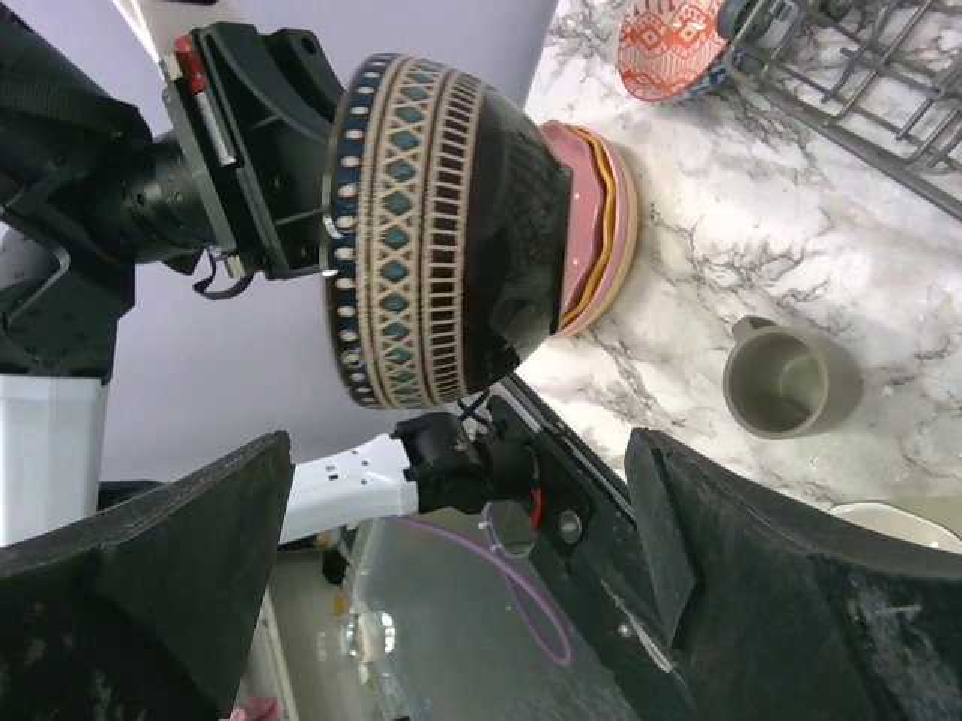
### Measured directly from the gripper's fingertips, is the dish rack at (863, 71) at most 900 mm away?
Yes.

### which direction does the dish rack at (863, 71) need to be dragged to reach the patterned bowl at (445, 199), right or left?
Left.

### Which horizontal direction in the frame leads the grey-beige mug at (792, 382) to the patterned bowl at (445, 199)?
Left.

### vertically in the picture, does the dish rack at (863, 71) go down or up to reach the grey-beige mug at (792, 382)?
Down.

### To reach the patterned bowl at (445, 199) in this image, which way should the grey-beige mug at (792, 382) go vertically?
Up.

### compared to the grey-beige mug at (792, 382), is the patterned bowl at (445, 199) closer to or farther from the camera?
Closer.

